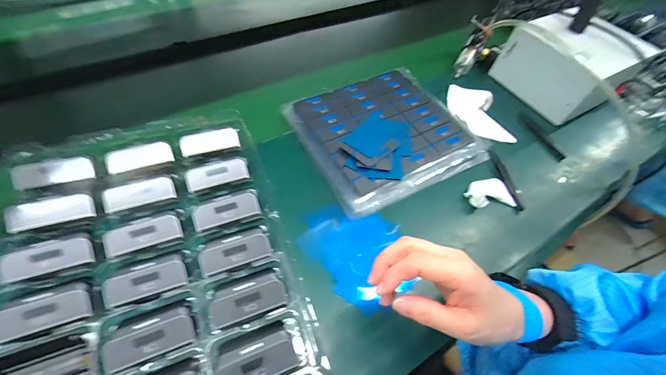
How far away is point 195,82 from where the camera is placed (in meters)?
1.158

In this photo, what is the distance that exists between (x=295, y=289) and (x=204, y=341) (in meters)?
0.100

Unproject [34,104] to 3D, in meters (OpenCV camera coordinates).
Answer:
(-0.886, -0.245, 0.869)

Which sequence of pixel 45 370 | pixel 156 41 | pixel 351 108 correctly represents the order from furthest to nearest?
pixel 156 41 → pixel 351 108 → pixel 45 370

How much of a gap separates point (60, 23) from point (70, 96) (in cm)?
43.6

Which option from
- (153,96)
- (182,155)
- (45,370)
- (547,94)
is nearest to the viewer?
(45,370)

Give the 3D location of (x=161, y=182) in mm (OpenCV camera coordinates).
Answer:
(-217, -6, 370)

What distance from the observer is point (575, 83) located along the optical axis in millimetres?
477

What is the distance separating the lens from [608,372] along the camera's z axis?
198mm

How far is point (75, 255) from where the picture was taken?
0.315 m

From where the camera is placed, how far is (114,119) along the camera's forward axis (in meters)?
1.061

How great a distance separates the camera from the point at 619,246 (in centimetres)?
112.8

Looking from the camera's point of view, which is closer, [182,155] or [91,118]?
[182,155]

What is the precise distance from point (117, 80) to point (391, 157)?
1.077m

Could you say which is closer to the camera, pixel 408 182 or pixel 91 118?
pixel 408 182

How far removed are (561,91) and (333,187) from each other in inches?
17.73

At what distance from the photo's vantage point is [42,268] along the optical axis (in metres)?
0.306

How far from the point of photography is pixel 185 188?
374mm

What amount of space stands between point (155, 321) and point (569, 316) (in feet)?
1.252

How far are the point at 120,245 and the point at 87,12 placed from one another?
4.377 feet

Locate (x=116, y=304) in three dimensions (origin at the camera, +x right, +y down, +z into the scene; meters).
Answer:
(-0.220, 0.119, 0.298)

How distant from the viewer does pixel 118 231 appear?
13.01 inches
